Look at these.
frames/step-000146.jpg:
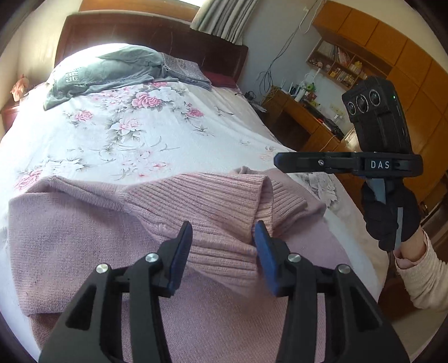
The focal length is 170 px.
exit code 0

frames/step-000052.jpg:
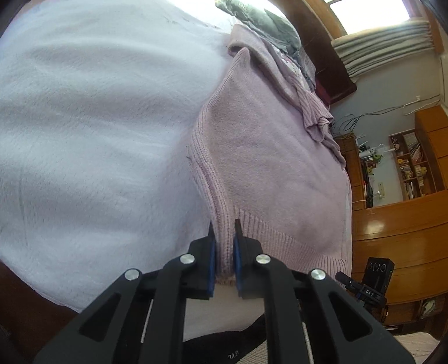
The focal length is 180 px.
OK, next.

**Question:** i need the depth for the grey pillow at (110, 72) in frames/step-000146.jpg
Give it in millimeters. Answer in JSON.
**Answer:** {"value_mm": 673}

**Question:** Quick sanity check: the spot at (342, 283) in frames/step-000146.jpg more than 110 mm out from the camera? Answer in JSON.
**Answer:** {"value": false}

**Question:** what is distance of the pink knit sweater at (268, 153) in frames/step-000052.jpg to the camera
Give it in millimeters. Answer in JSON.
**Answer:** {"value_mm": 258}

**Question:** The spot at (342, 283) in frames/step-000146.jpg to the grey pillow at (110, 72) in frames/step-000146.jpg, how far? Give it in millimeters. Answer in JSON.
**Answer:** {"value_mm": 1134}

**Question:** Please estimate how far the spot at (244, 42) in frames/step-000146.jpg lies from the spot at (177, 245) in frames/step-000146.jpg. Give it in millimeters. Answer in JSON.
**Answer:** {"value_mm": 2093}

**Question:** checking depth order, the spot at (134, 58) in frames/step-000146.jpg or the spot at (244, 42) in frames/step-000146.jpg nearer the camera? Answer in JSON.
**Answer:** {"value": "spot at (134, 58) in frames/step-000146.jpg"}

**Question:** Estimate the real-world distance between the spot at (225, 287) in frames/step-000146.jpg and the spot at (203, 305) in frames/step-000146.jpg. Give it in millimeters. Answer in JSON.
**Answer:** {"value_mm": 33}

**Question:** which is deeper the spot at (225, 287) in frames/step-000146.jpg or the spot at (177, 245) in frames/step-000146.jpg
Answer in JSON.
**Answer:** {"value": "spot at (225, 287) in frames/step-000146.jpg"}

